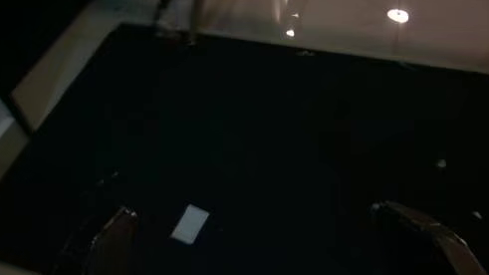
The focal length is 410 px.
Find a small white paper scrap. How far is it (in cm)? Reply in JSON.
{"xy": [186, 231], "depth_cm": 90.8}
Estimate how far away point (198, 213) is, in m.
0.934
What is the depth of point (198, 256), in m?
0.873
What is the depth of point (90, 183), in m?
0.996
